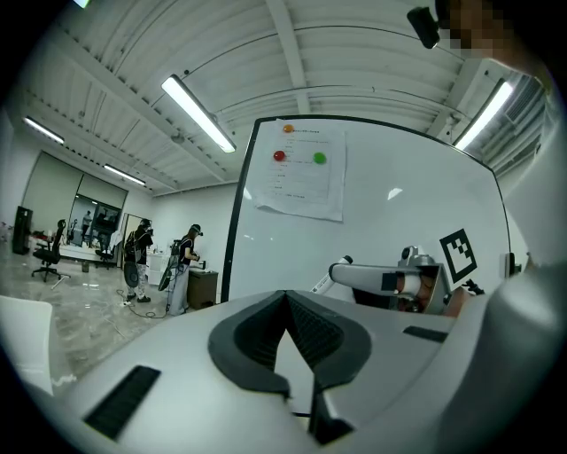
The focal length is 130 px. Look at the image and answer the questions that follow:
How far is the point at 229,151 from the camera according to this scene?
5.460 ft

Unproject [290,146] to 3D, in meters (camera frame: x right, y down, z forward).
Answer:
(0.017, -0.221, 0.339)

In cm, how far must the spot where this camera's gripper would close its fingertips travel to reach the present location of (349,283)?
8.6

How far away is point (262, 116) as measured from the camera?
1.442 metres

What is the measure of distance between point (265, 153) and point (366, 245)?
0.344 m

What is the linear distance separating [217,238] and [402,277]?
3.094 m

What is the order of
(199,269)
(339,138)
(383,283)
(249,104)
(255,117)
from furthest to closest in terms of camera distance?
(199,269)
(255,117)
(249,104)
(339,138)
(383,283)

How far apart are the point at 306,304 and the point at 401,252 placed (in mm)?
293

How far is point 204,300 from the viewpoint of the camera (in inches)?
86.90

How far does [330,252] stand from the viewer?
0.872 feet

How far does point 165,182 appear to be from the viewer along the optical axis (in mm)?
2936

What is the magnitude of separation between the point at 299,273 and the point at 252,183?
0.799 feet

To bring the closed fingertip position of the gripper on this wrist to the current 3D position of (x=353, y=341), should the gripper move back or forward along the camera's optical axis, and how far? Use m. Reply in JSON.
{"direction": "back", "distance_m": 0.069}

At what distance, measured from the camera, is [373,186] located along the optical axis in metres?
0.279

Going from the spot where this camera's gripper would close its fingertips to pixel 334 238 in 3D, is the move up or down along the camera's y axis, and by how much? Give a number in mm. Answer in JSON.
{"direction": "up", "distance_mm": 29}

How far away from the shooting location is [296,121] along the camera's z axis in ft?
1.185

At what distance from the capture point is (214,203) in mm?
2975

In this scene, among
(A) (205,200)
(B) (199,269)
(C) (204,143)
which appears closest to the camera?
(C) (204,143)

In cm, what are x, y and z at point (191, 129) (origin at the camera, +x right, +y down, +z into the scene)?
(-142.7, -149.8, 156.1)

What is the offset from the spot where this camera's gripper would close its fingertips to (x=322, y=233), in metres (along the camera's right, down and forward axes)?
(0.072, -0.038, 0.167)

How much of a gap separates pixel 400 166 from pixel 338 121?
227 millimetres

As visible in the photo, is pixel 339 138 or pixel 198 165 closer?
pixel 339 138

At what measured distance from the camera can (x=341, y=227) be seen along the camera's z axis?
0.895ft

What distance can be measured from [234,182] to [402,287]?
10.382ft

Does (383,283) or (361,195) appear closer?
(383,283)

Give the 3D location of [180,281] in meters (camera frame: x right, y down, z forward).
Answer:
(-1.814, 0.966, 1.903)

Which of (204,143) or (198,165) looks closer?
(204,143)
